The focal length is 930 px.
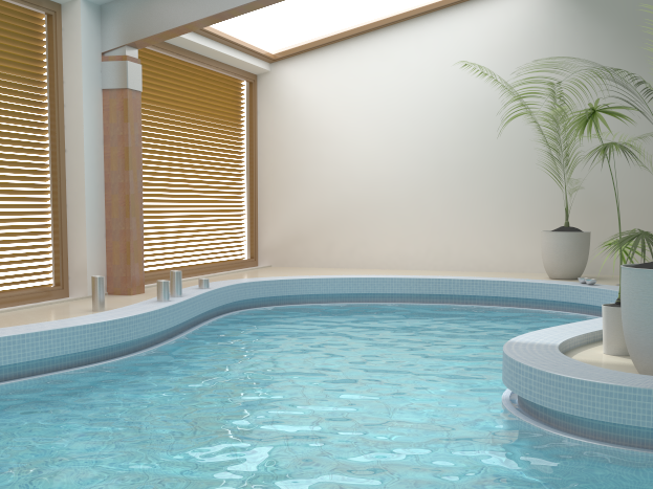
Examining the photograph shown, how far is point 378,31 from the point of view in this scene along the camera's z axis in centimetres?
1420

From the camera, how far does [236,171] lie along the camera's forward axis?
48.4 feet

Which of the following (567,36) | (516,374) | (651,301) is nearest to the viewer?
(651,301)

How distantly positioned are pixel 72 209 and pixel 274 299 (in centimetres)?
278

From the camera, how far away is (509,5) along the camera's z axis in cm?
1361

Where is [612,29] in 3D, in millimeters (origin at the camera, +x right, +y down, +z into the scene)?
(4019, -3009, 13186)

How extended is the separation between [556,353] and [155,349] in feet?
12.2

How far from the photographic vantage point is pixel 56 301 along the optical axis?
9.22m

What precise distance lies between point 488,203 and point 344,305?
341cm

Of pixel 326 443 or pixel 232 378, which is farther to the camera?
pixel 232 378

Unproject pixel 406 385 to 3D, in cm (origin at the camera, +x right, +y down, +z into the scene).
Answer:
(55, 98, 637)

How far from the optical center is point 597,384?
15.6 feet

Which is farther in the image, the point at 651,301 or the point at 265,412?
the point at 265,412

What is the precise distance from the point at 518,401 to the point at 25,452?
2.97 meters

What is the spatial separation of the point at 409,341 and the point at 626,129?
6380mm

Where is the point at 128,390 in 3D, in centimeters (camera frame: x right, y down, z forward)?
(-133, 98, 621)

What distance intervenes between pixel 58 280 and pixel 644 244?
20.4 feet

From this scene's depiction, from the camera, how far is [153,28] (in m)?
9.84

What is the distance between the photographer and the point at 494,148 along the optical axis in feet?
45.1

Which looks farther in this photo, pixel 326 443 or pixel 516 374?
pixel 516 374

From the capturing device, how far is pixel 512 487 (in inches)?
159

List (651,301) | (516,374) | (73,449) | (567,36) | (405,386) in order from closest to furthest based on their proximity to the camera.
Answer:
(73,449) → (651,301) → (516,374) → (405,386) → (567,36)

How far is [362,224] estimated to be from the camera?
47.2 feet
